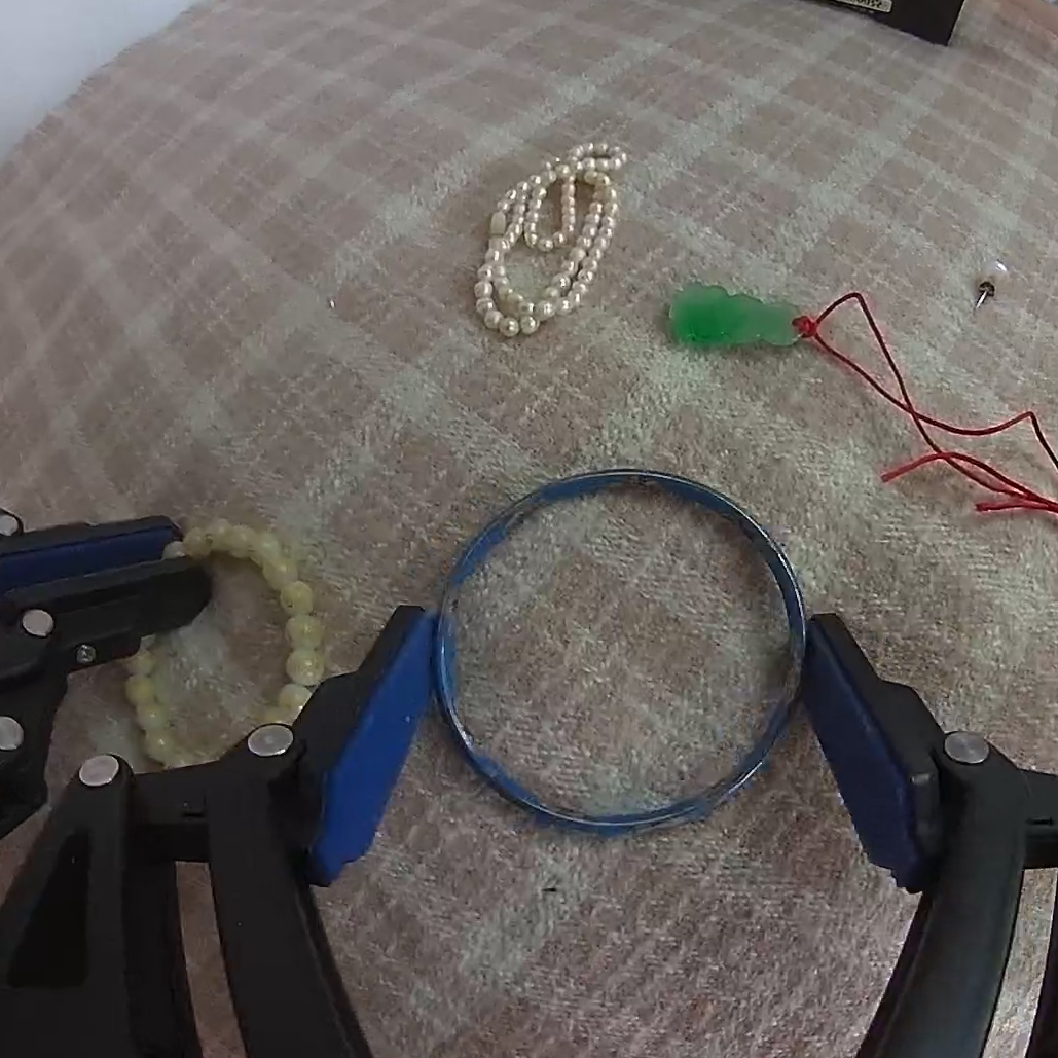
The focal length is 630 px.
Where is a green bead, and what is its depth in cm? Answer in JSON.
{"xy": [705, 318], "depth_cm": 14.5}
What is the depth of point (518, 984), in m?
0.085
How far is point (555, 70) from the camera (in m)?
0.200
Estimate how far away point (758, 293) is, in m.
0.151
